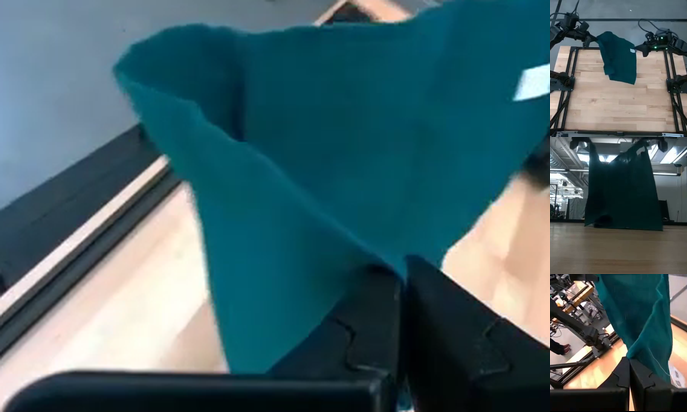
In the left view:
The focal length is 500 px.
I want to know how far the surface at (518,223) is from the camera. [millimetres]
668 millimetres

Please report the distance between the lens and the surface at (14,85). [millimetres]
1569 millimetres

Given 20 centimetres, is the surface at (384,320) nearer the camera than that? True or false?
true

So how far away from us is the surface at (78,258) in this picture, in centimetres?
47.6 centimetres

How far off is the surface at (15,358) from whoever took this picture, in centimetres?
42.9 centimetres

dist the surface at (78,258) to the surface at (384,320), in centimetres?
44.8 centimetres

